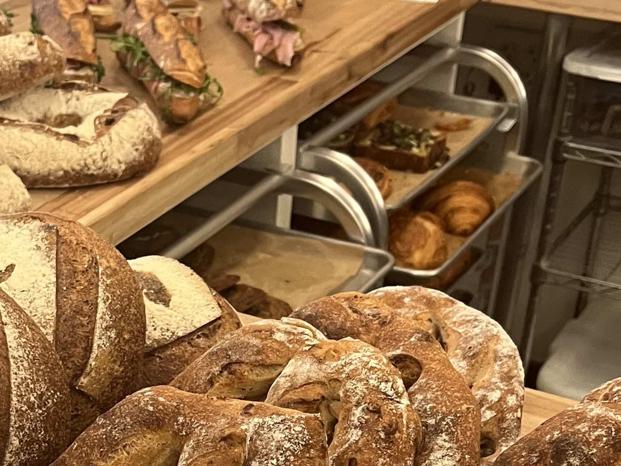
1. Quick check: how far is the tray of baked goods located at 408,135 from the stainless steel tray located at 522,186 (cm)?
Close to 20 centimeters.
